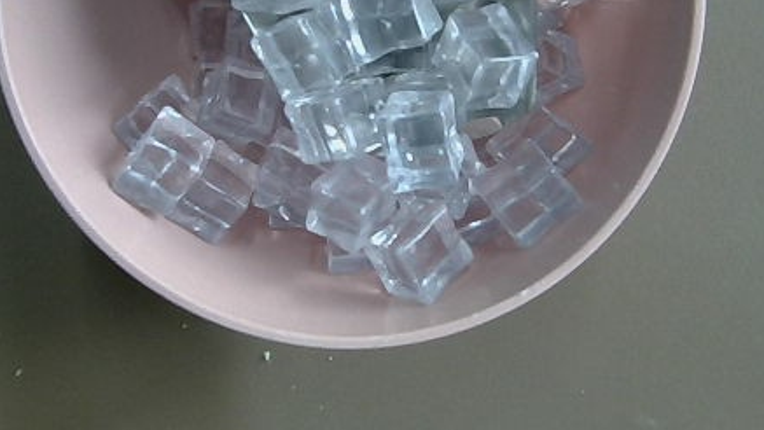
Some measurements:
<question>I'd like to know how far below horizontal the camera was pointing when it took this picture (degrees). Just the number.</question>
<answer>82</answer>
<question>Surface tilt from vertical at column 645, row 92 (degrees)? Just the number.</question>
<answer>10</answer>
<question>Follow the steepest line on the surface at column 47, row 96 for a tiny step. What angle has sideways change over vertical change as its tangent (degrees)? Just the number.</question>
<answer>12</answer>
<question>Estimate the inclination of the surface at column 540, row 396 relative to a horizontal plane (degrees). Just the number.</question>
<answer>0</answer>
